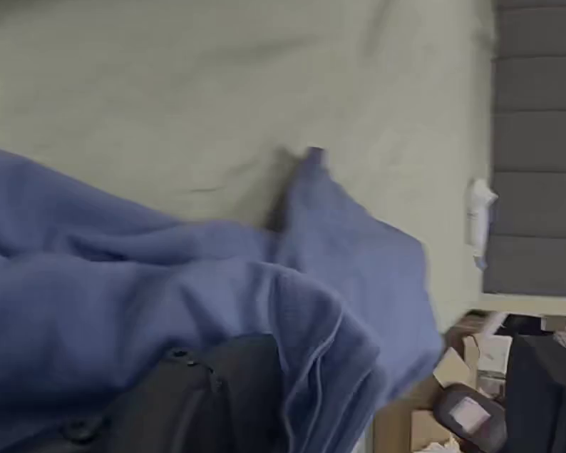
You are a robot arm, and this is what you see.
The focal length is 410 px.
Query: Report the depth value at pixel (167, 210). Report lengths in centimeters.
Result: 20.9
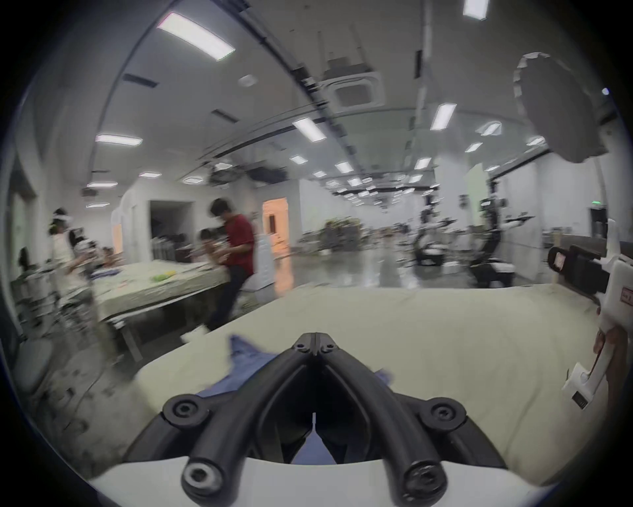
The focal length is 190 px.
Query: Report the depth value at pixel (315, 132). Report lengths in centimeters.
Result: 416.6
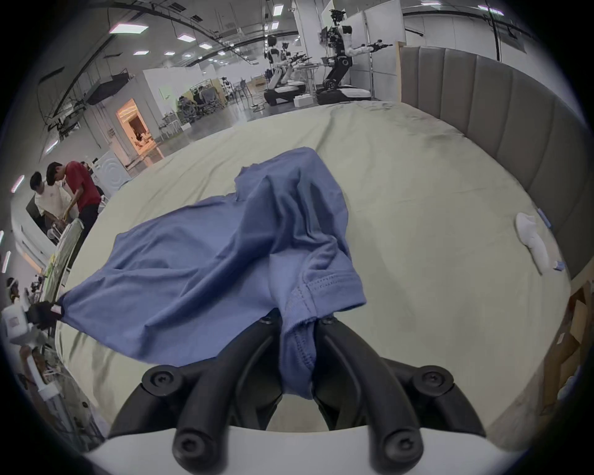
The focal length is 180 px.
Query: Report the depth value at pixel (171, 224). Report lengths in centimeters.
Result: 29.2
